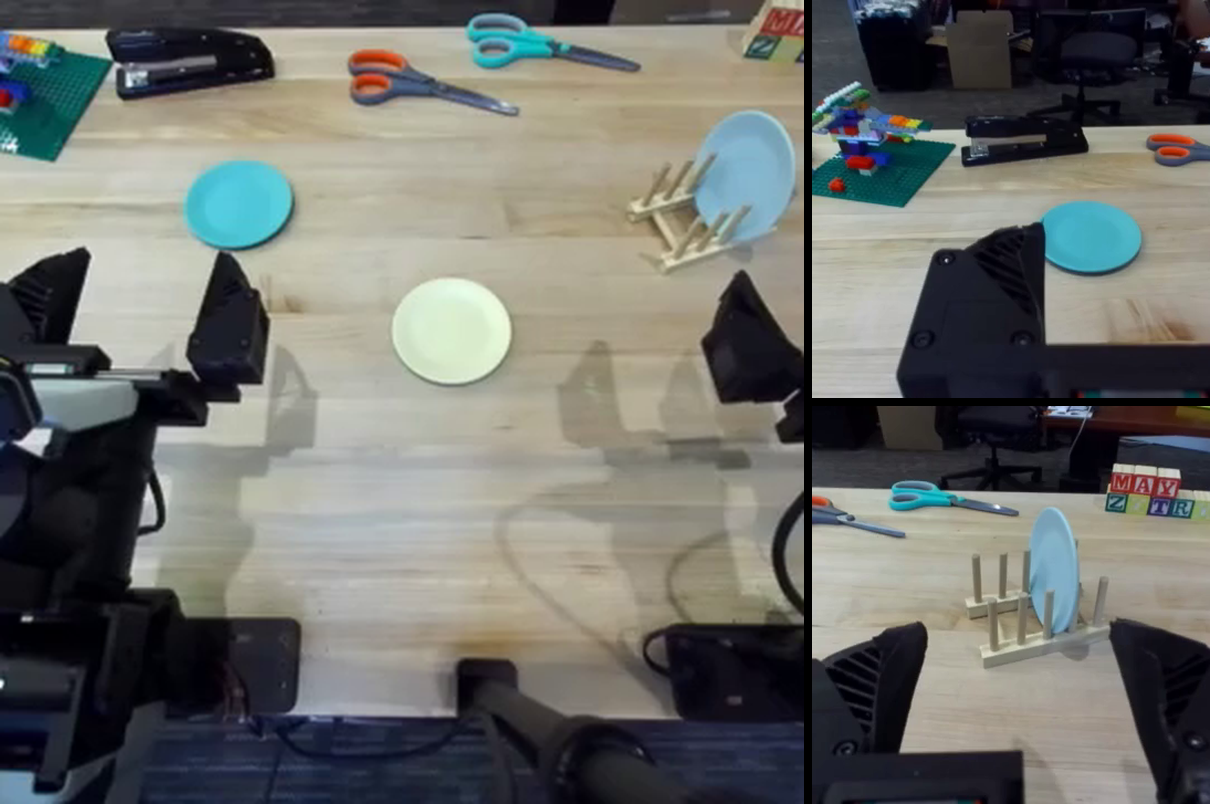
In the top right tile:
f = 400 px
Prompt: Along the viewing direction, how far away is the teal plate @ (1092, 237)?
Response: about 43.0 cm

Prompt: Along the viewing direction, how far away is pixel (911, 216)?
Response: about 48.9 cm

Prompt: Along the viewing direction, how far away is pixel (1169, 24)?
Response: about 336.5 cm

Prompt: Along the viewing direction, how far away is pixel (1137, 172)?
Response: about 53.7 cm

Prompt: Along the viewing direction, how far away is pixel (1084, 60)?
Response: about 213.4 cm

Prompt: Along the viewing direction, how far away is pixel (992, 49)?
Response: about 306.3 cm

